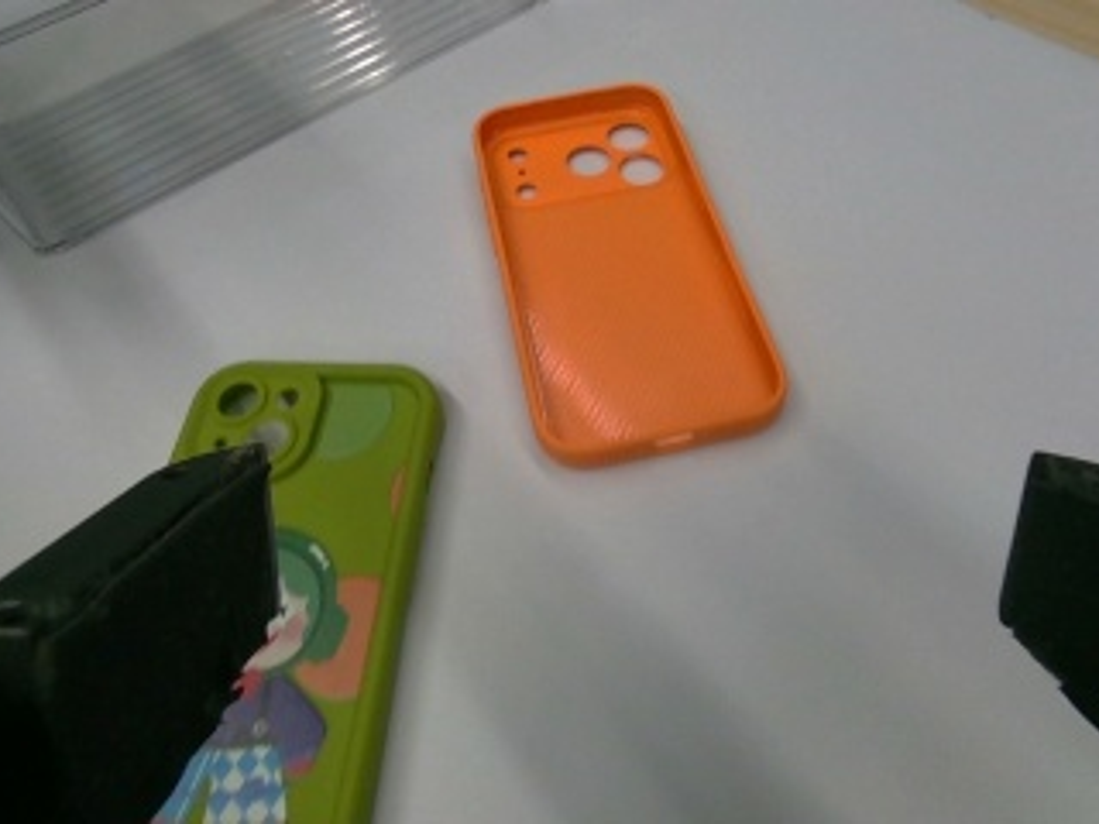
camera frame: the location of the green case at column 341, row 420 relative to the orange soft plastic phone case at column 647, row 351, as left/right, up/down, forward/back distances? -> 3.6 inches left, then 0.8 inches down, then 0.6 inches back
Please say whether the orange soft plastic phone case at column 647, row 351 is too wide for gripper fingers that open to 5 inches. (Y/N) -> N
